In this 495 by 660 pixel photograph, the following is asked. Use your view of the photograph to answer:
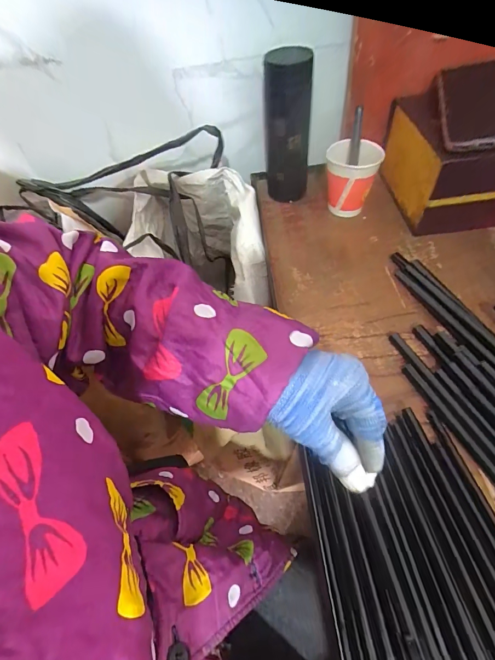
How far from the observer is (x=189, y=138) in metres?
0.45

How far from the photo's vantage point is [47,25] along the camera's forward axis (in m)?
0.52

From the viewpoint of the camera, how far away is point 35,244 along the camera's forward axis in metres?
0.24

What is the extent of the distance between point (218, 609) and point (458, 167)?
0.53 metres

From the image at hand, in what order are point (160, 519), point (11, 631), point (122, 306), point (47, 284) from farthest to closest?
point (160, 519) → point (122, 306) → point (47, 284) → point (11, 631)

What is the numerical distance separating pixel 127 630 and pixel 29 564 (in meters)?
0.07

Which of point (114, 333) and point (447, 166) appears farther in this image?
point (447, 166)

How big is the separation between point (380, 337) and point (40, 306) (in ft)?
1.09

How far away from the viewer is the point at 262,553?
1.200 feet

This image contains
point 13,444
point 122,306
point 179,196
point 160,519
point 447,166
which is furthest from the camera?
point 179,196

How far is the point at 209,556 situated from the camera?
0.32 meters

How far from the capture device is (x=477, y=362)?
0.33 metres

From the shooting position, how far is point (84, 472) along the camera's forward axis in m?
0.19

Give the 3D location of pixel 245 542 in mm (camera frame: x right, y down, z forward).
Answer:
(-2, 235, 365)

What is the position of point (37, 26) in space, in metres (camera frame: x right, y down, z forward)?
(-0.339, -0.491, 0.534)

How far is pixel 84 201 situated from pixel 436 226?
584mm

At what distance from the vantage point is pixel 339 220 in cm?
50.4

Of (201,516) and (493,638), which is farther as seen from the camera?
(201,516)

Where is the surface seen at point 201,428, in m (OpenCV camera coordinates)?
(-0.082, 0.176, 0.587)

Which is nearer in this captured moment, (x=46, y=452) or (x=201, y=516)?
(x=46, y=452)

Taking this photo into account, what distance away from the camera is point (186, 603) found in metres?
0.28

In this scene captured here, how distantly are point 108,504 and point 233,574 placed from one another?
0.19 metres

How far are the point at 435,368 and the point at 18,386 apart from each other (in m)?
0.36
